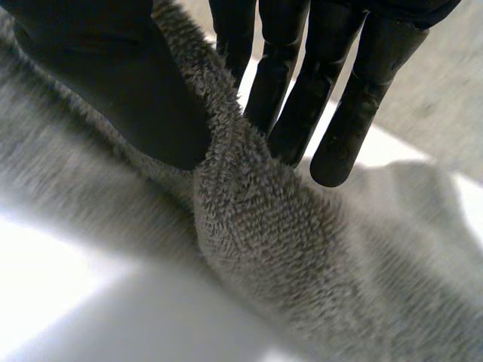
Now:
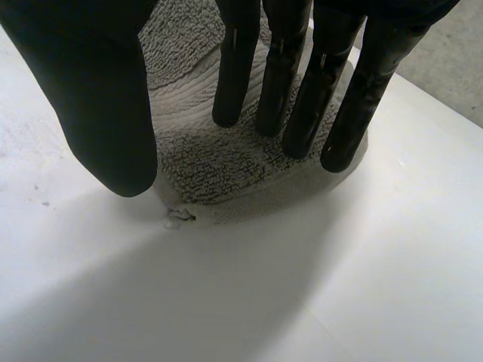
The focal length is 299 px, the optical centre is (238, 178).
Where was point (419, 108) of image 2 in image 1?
[464, 193]
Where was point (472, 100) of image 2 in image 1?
out of view
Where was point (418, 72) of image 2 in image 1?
[448, 154]
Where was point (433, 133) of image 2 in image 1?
out of view
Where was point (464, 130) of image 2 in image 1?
out of view
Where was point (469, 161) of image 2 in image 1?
out of view
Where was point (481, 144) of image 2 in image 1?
out of view
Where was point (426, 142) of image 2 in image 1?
out of view
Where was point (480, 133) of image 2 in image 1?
out of view
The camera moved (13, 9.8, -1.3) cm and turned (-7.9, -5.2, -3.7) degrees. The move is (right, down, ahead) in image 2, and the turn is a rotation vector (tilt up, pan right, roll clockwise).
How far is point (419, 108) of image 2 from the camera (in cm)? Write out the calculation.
Same point in image 1: (464, 193)
Lens distortion: small
Without the rotation = (464, 193) rotated by (7.9, 5.2, 3.7) degrees = (509, 168)
Parallax in x = 509 - 419 = 90 px
Pixels from centre = 509 - 238 = 271 px
Depth = (focal length * move right - pixels from centre * move ahead) / parallax = (299 * 13 - 271 * (-1.3)) / 90 = (3887 - (-352.3)) / 90 = 4239.3 / 90 = 47.1 cm
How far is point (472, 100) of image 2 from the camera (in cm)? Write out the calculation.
Same point in image 1: out of view, so can't triangulate
Estimated depth ~ 48.4 cm
